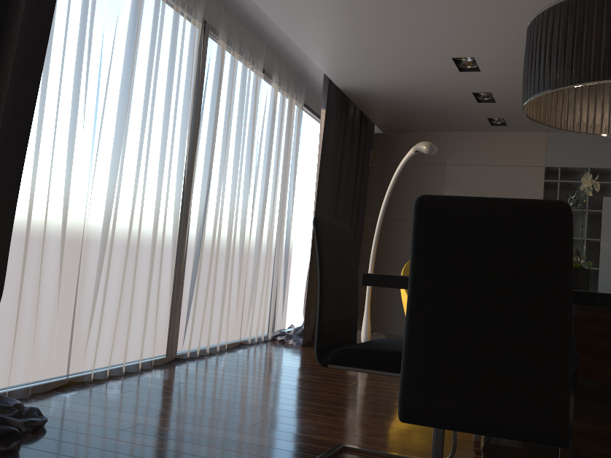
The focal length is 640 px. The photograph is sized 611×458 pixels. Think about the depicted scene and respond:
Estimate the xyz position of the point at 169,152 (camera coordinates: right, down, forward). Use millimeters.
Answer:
(-898, -509, 4401)

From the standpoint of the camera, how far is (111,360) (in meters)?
4.01

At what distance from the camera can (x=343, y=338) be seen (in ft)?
8.55

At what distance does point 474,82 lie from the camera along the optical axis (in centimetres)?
556

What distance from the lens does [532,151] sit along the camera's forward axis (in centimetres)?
714

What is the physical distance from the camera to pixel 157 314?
4366mm

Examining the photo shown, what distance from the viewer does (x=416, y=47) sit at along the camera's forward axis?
4860 mm

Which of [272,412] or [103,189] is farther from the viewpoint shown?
[103,189]

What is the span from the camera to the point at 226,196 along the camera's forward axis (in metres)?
5.28

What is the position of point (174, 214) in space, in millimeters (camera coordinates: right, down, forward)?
(-879, -102, 4475)

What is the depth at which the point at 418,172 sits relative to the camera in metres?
7.73

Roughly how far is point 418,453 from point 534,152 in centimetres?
521

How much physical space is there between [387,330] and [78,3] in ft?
17.7

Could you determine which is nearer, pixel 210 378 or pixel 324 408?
pixel 324 408

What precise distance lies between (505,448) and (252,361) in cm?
297

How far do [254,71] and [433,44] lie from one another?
1597mm

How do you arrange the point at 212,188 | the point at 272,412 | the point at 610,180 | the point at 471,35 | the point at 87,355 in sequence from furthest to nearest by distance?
the point at 610,180
the point at 212,188
the point at 471,35
the point at 87,355
the point at 272,412

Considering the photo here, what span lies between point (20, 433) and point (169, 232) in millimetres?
1998

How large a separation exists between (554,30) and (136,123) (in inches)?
106

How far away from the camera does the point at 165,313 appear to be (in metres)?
4.47

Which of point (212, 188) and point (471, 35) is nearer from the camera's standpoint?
point (471, 35)

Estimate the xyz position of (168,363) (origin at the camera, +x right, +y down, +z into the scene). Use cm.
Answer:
(-95, 94, 465)

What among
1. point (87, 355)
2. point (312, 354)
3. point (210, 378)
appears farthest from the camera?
point (312, 354)
